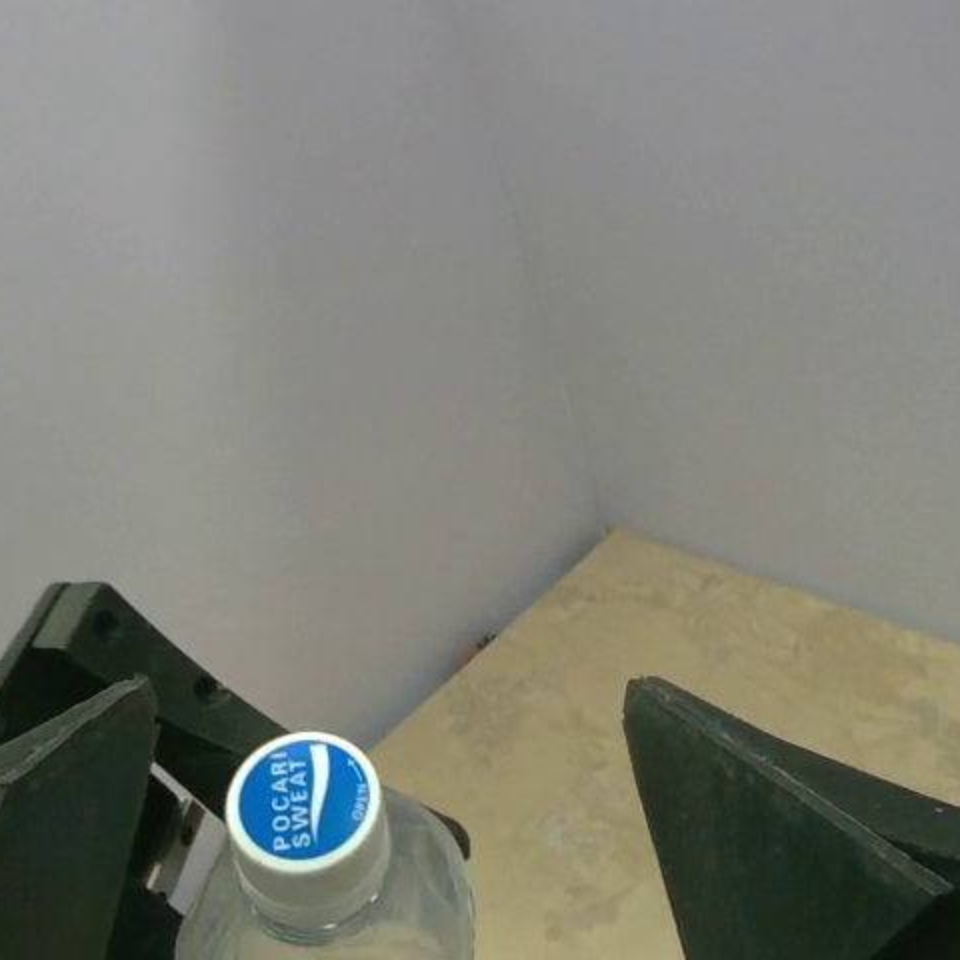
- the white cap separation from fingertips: 3.2 centimeters
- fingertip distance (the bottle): 3.8 centimeters
